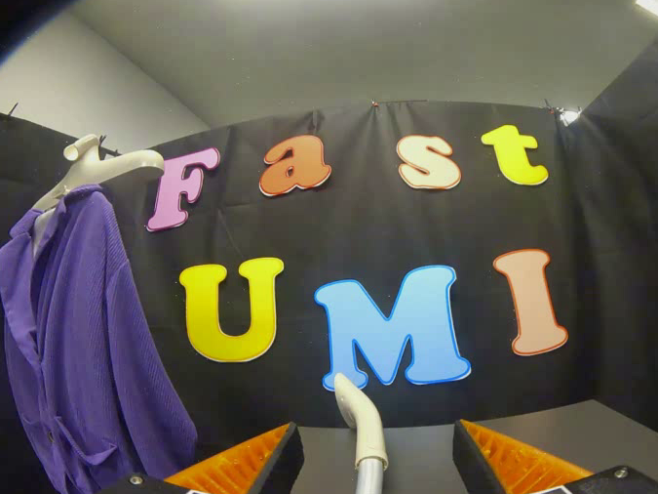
> What's the distance to the spot at pixel (230, 211) from the camera position? Reply in plain English.
The spot at pixel (230, 211) appears at a camera distance of 94.6 cm.
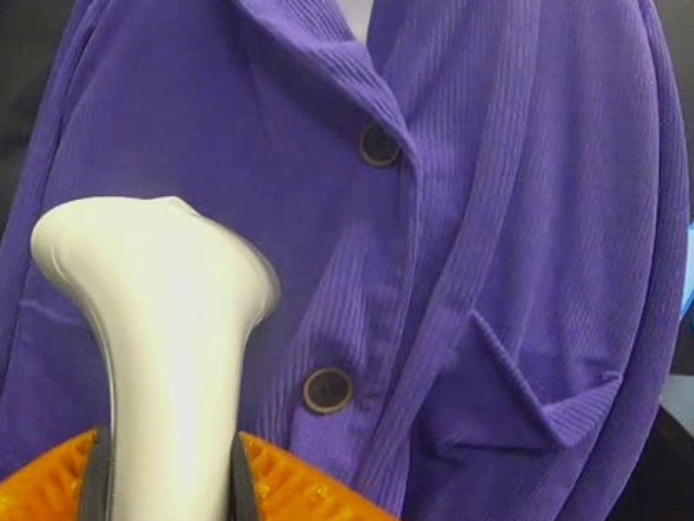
> What's the distance to the spot at pixel (147, 465) from the camera position? Reply in plain English.
The spot at pixel (147, 465) appears at a camera distance of 12.1 cm.
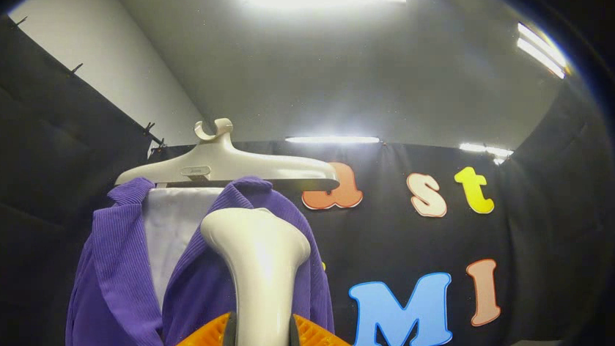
> What's the distance to the spot at pixel (418, 223) from the camera position? Reply in plain English.
The spot at pixel (418, 223) appears at a camera distance of 82.8 cm.
